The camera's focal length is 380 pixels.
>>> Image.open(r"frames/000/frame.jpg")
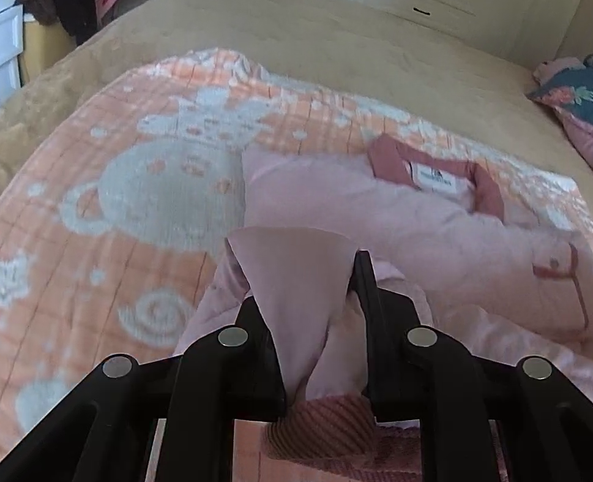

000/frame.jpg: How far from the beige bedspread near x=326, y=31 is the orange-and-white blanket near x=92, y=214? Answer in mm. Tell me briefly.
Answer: 914 millimetres or so.
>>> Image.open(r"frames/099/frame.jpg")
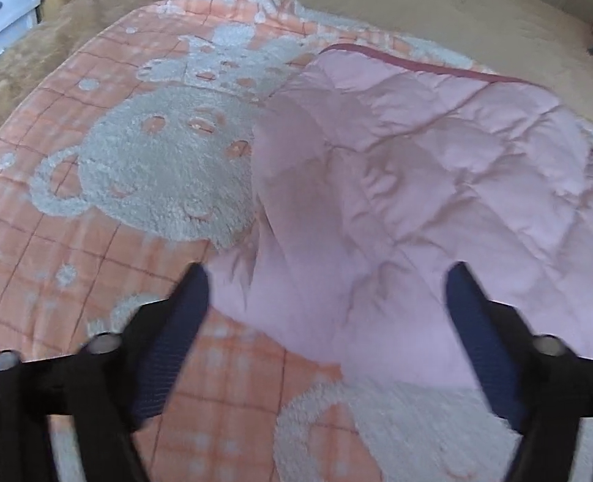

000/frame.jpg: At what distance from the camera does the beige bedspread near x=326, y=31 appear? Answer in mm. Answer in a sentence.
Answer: It's 994 millimetres away.
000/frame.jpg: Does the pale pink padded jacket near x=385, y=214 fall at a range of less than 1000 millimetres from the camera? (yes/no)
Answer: Yes.
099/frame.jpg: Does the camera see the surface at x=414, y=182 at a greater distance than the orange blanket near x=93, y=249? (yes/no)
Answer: No.
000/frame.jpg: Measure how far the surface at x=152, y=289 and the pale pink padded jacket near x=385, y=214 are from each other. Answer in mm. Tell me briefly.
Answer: About 251 millimetres, straight-line.
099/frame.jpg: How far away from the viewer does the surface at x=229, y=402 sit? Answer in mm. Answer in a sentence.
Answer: The camera is 236 millimetres from the surface at x=229, y=402.
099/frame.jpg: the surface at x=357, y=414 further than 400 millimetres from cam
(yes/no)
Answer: No.
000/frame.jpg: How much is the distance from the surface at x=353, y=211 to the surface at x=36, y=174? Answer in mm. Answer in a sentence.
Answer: That's roughly 387 millimetres.
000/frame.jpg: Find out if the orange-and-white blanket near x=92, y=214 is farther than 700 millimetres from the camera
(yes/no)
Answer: No.
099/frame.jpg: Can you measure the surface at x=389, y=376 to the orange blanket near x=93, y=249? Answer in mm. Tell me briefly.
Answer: About 233 millimetres, straight-line.
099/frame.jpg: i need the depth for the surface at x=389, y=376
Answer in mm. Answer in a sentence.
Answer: Its depth is about 226 millimetres.
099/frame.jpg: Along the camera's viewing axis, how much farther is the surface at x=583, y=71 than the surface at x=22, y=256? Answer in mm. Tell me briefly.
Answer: Looks like 469 millimetres.
